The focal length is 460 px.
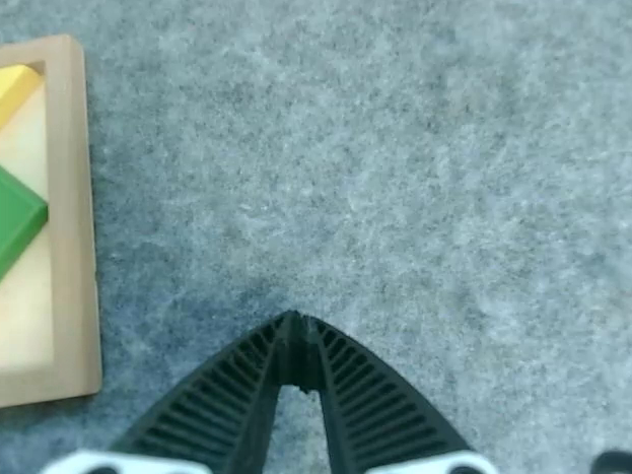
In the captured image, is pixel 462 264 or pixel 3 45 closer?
pixel 462 264

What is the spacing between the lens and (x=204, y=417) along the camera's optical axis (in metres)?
0.09

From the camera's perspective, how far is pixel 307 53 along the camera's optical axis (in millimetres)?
157

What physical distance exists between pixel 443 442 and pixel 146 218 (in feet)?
0.37

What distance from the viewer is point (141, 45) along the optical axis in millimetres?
166

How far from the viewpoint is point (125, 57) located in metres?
0.17

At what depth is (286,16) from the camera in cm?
16.1

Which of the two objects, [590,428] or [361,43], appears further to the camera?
[361,43]

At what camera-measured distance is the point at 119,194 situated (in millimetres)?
155

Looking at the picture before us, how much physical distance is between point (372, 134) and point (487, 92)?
39 millimetres

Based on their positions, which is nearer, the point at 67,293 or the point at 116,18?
the point at 67,293

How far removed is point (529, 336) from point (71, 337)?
0.443 feet

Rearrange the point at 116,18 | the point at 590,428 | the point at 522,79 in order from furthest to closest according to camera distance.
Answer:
the point at 116,18, the point at 522,79, the point at 590,428

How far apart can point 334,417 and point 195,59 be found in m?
0.13

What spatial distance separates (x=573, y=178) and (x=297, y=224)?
86mm

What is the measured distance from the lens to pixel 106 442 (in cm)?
14.0

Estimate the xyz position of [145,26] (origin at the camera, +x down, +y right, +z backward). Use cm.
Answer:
(-7.5, -6.1, -16.7)

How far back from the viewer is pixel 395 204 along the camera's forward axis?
144mm

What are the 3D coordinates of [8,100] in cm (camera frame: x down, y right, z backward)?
(-4.6, -10.5, -15.9)

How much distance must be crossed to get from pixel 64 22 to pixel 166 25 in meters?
0.04

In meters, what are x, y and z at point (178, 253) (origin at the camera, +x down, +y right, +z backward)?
(0.005, -0.044, -0.149)

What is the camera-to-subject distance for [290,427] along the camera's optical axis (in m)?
0.13

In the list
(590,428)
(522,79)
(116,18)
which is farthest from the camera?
(116,18)
